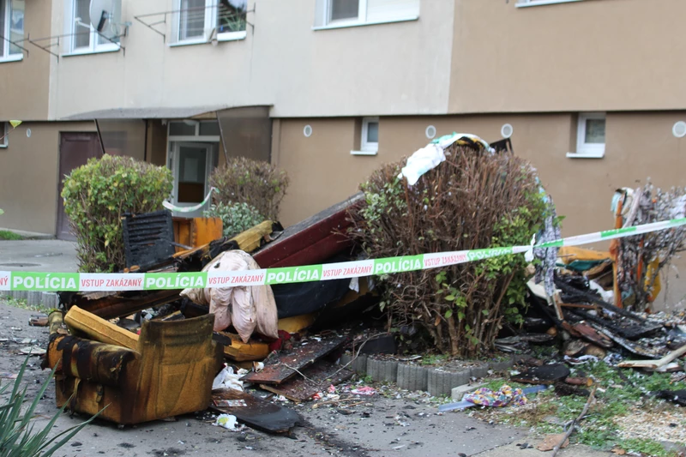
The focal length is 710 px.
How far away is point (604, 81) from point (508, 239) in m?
4.59

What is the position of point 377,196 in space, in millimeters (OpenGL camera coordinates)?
(320, 292, -6535)

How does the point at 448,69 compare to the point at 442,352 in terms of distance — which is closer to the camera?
the point at 442,352

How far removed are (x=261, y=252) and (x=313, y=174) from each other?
602cm

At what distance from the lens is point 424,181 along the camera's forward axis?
247 inches

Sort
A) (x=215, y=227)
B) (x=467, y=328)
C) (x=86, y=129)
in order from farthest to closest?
1. (x=86, y=129)
2. (x=215, y=227)
3. (x=467, y=328)

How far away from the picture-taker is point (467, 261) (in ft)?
20.0

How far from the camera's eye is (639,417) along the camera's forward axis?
5254 mm

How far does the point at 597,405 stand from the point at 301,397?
236 centimetres

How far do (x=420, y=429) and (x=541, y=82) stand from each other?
6.50m

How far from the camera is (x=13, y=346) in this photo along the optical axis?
726cm

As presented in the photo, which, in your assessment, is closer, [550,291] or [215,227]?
[550,291]

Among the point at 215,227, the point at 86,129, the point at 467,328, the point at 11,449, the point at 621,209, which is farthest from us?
the point at 86,129

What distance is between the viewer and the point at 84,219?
9477 millimetres

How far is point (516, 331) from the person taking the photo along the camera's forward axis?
7141 millimetres

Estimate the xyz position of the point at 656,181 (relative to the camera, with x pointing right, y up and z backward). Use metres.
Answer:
(4.11, 0.62, -9.31)

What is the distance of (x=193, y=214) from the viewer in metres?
14.9

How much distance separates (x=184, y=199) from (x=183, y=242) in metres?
6.20

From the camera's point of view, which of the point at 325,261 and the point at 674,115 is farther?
the point at 674,115

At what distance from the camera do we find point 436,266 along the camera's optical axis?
6.05 metres

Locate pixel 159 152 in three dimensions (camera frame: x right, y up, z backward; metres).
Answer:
(-4.15, 1.72, -16.03)

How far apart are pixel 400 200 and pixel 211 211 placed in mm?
5513

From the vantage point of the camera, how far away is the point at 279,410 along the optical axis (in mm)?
5520
